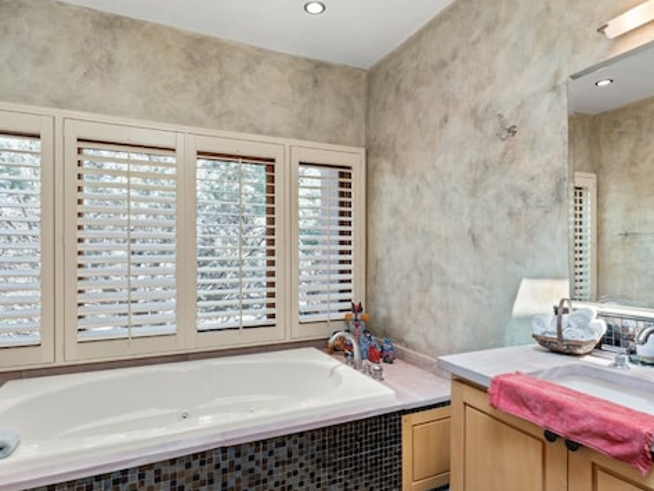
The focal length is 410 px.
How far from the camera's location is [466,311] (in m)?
2.22

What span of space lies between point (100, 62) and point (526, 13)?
2.32 m

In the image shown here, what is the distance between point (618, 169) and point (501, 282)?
702mm

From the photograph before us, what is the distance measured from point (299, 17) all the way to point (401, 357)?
2231 millimetres

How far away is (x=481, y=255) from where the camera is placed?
213cm

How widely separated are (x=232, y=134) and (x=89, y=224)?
103 cm

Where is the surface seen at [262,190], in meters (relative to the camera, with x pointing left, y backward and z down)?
(0.45, -2.86, -0.38)

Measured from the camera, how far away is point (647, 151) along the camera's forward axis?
1476mm

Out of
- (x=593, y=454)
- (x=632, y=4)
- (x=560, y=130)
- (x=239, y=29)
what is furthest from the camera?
(x=239, y=29)

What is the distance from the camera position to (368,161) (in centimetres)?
319

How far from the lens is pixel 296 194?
9.60 ft

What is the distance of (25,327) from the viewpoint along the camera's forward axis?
223 centimetres

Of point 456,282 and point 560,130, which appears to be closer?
point 560,130

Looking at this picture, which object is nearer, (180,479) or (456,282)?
(180,479)

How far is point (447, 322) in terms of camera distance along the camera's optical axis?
2.37m

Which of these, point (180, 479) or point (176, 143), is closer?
point (180, 479)

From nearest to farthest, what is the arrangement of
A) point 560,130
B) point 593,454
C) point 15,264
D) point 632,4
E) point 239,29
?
point 593,454, point 632,4, point 560,130, point 15,264, point 239,29

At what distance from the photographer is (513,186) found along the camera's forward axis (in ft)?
6.42

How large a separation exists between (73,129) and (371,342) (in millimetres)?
2201

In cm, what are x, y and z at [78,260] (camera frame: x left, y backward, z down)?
(141, -234, 9)

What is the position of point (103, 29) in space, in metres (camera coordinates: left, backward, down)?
(1.32, -2.49, -1.27)

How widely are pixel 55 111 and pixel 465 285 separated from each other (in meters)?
2.47

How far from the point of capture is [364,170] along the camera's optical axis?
317cm
